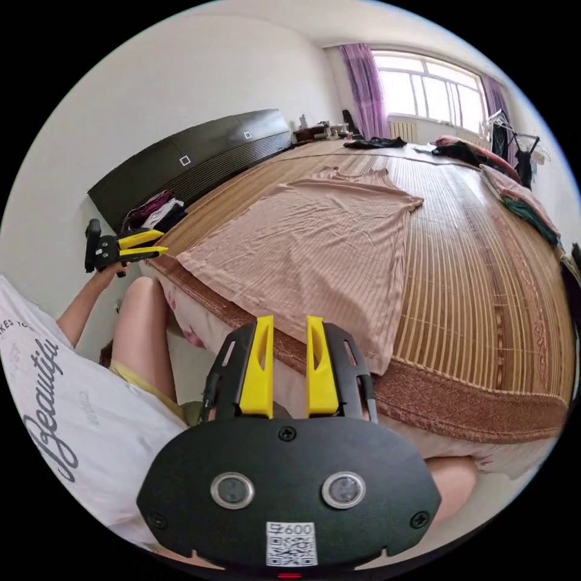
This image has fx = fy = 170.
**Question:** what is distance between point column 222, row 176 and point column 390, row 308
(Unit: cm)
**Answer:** 165.7 cm

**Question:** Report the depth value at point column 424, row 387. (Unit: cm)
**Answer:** 13.3 cm

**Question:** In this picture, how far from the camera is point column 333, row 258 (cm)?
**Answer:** 28.7 cm

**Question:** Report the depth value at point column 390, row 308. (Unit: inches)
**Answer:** 8.0 in

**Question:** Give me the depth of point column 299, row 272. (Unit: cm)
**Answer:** 28.3 cm

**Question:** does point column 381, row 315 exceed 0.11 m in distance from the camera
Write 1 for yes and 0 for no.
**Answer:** 1

